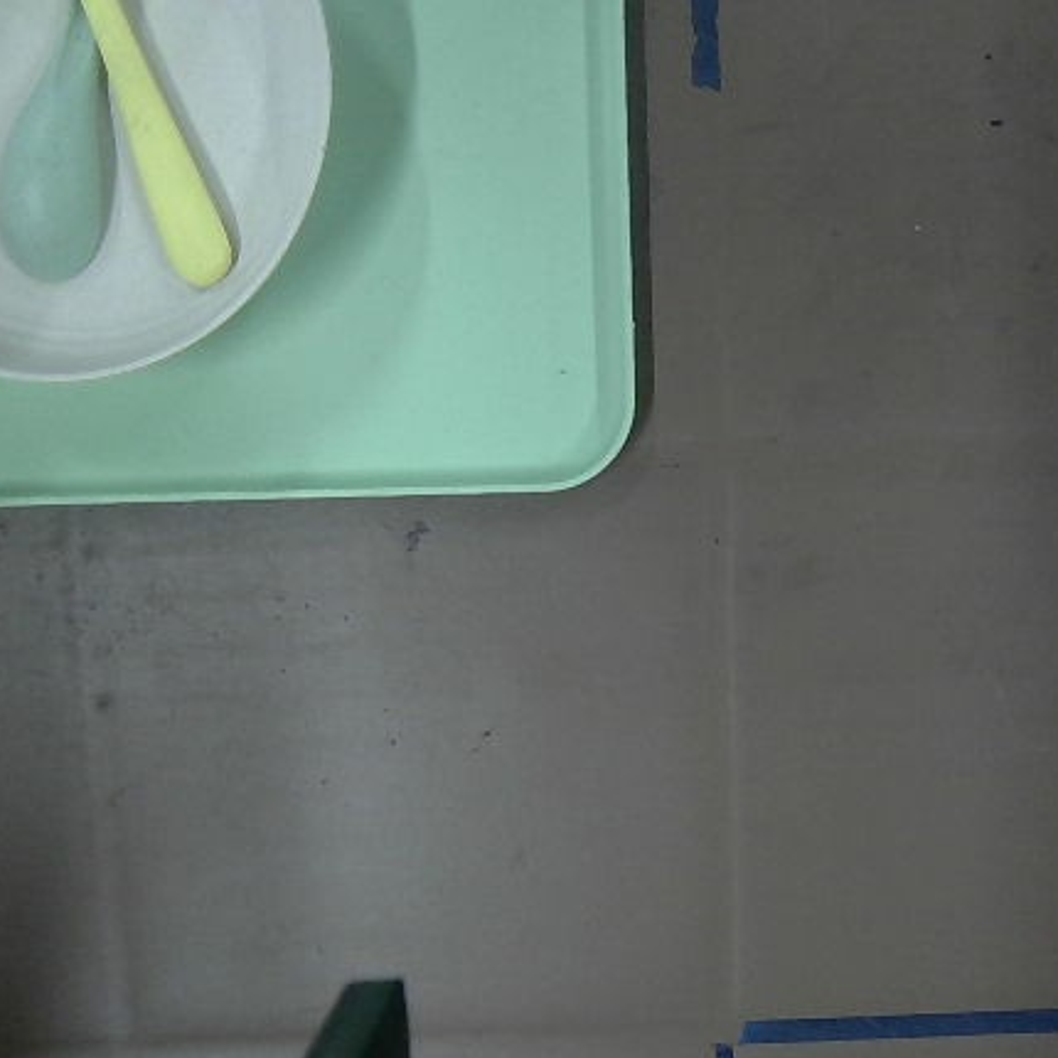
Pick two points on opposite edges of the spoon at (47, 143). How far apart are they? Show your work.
Physical size ~ 3.7 cm
Endpoints: (8, 142), (109, 147)
Size in the image = sqrt((109 - 8)**2 + (147 - 142)**2) = 101 px
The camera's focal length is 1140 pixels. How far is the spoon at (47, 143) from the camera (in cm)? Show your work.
Distance from the camera = focal length * physical size / size in the image = 1140 * 3.7 / 101 = 41.8 cm
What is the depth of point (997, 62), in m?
0.429
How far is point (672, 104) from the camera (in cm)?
42.7
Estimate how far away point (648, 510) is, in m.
0.444
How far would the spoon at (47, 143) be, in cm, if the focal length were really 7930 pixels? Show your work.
Distance from the camera = focal length * physical size / size in the image = 7930 * 3.7 / 101 = 290.5 cm
